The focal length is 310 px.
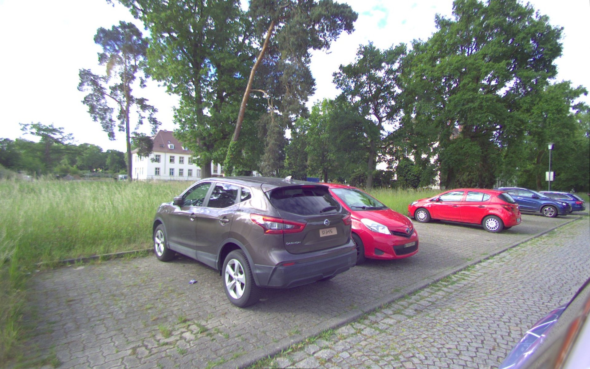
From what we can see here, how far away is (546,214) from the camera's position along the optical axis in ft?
58.4

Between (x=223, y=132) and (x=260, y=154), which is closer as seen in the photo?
(x=260, y=154)

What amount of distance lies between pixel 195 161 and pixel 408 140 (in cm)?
2527

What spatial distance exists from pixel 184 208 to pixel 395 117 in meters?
38.9

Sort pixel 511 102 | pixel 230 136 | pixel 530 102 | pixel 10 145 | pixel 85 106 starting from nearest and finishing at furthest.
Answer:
1. pixel 230 136
2. pixel 530 102
3. pixel 85 106
4. pixel 511 102
5. pixel 10 145

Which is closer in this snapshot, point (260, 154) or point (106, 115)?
point (260, 154)

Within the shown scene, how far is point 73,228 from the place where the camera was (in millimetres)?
6128

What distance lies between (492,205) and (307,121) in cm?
4767

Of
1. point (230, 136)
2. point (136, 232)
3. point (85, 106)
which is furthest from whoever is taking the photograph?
point (85, 106)

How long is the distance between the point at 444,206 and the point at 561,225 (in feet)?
18.3

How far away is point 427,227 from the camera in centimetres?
1097

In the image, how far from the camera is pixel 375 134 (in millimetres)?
31247

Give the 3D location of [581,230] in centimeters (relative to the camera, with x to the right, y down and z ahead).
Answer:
(1076, 176, 1129)

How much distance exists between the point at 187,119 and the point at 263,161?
10.3m

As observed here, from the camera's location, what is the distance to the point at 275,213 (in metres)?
3.60

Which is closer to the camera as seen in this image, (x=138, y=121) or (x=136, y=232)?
(x=136, y=232)

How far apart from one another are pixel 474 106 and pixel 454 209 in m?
28.7

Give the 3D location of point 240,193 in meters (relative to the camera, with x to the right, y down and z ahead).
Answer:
(-0.66, 0.16, 4.04)

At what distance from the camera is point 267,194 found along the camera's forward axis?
12.6ft

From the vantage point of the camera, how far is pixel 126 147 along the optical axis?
40147 millimetres

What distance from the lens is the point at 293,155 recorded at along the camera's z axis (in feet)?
194

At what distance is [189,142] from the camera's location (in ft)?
102

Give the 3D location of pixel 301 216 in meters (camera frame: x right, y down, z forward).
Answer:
(0.14, 0.47, 4.12)
